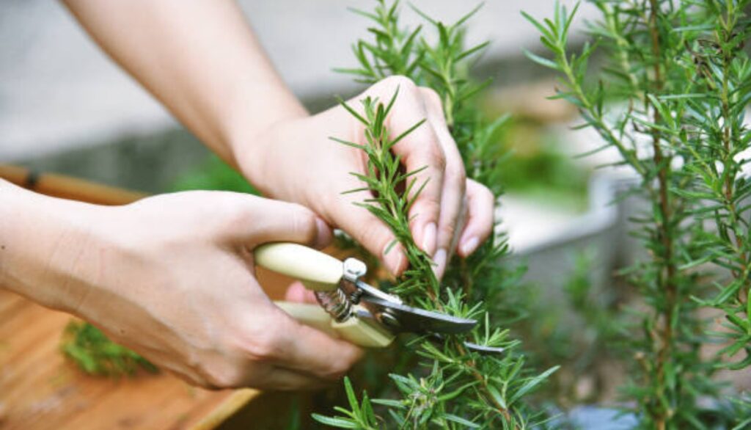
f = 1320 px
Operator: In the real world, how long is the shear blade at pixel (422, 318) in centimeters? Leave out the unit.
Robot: 5.9
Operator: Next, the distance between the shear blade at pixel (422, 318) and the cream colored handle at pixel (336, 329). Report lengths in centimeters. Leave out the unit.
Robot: 11.5
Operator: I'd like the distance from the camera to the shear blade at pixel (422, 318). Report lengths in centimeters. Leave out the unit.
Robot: 68.8
